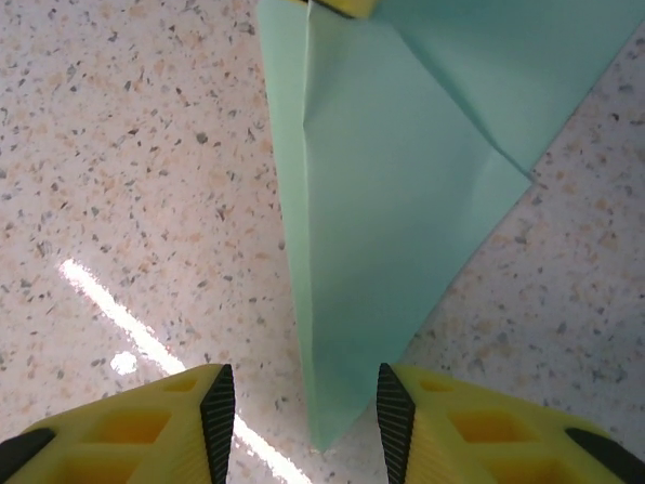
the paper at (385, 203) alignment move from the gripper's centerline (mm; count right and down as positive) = 23, -24
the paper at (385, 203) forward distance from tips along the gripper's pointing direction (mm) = 46
